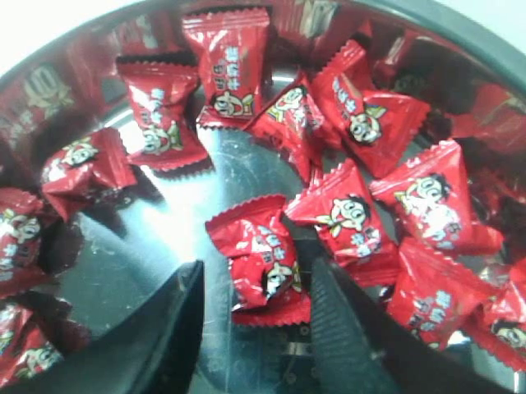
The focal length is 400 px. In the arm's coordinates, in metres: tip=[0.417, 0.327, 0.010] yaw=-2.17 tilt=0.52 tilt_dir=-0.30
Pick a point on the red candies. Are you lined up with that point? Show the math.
Red candies: pixel (261, 265)
Spot straight below the gripper: (263, 284)
Offset right in the picture ≈ 0.000 m
Offset up in the picture ≈ 0.006 m
Picture right, in the arm's axes = (cos(yaw), sin(yaw)) = (cos(-2.17), sin(-2.17)) = (-0.564, -0.826)
Picture up, in the arm's axes = (-sin(yaw), cos(yaw)) = (0.826, -0.564)
Move = offset right × picture right + offset up × picture up = 0.000 × (-0.564, -0.826) + 0.006 × (0.826, -0.564) = (0.005, -0.003) m
New position = tip + move = (0.417, 0.327) + (0.005, -0.003) = (0.422, 0.324) m
Distance to move = √(0.005² + (-0.003)²) = 0.006 m
Lined up (within 0.02 m)? 0.006 < 0.02, so yes
